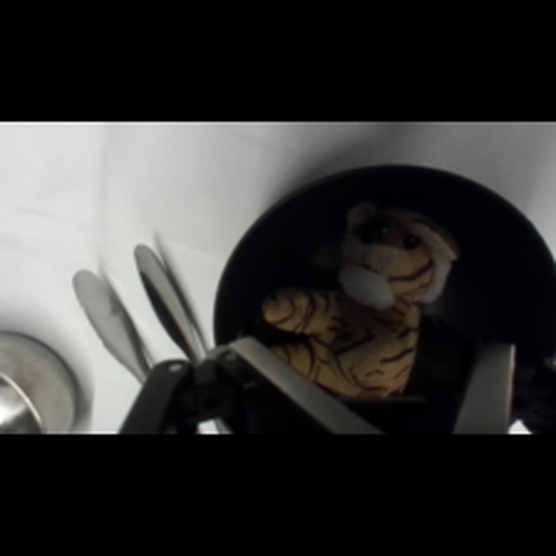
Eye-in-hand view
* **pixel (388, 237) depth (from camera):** 14.6 centimetres
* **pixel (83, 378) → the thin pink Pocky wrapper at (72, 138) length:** No thin pink Pocky wrapper in this image
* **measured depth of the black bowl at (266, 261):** 18.3 centimetres
